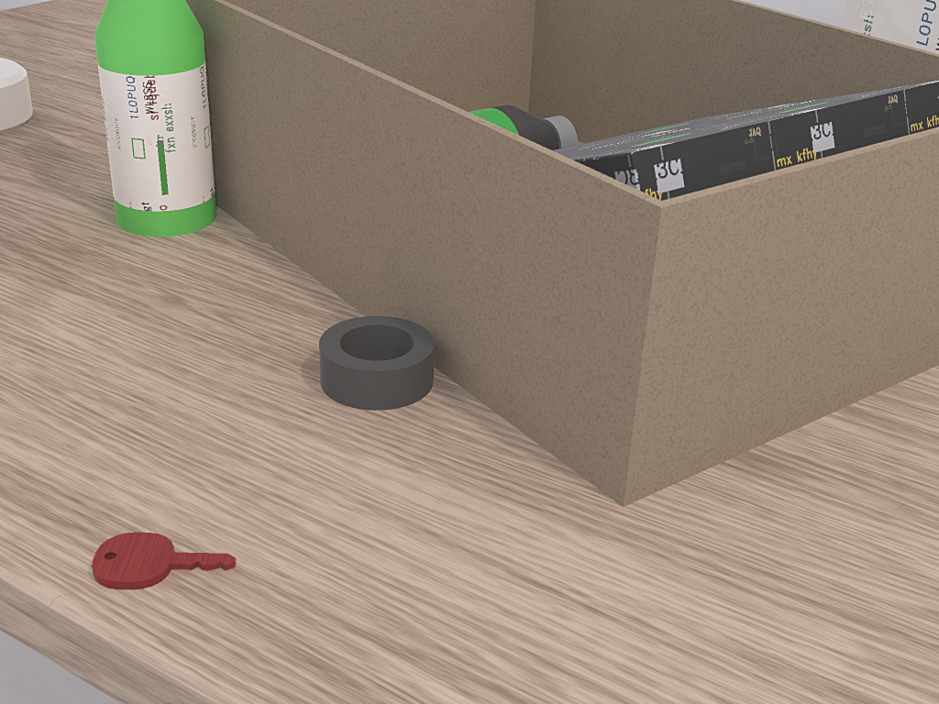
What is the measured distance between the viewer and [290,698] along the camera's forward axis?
345 mm

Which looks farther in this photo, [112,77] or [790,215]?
[112,77]

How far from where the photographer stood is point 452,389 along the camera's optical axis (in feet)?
1.652

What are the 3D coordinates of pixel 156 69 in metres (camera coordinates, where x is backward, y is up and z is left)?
(-0.588, 0.143, 0.159)

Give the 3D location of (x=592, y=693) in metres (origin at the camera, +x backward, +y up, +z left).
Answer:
(-0.351, -0.103, -0.037)

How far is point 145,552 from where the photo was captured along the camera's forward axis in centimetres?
39.5

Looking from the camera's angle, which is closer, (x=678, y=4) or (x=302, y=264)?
(x=302, y=264)

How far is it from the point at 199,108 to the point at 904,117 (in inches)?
13.82

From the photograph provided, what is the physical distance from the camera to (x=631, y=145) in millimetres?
487

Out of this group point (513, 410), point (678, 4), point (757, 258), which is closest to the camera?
point (757, 258)

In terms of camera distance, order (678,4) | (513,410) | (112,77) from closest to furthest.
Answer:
(513,410) < (112,77) < (678,4)

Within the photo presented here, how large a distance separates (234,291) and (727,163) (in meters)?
0.254

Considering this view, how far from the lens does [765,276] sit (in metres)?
0.426

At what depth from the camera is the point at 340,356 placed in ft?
1.596

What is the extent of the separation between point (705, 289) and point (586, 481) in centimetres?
9.0

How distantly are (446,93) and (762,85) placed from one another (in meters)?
0.220

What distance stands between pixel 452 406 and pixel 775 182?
0.164 meters

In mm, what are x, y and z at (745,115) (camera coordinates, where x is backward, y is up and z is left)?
(-566, 115, -134)

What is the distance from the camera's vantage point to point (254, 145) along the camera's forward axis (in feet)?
2.002

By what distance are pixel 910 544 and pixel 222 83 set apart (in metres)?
0.415

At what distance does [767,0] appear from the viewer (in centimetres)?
375.5

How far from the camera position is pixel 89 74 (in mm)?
890

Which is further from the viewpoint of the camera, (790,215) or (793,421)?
(793,421)
